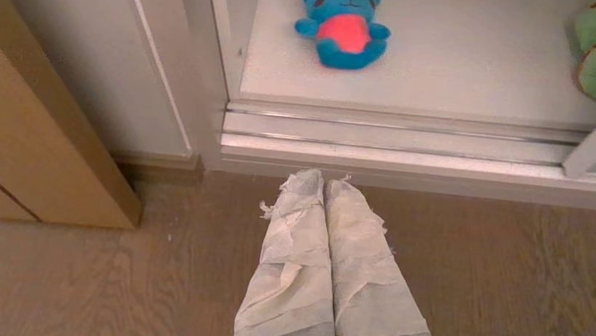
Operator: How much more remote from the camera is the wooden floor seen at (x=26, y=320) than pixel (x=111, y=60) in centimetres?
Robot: 11.3 centimeters.
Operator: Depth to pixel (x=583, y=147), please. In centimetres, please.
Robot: 72.5 centimeters.
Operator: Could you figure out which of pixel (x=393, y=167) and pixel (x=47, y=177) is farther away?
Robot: Pixel (x=393, y=167).
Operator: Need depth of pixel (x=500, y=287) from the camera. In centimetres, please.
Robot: 73.9 centimeters.
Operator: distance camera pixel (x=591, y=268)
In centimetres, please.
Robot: 75.9 centimeters.
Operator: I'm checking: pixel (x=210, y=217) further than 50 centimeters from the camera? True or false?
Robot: True.
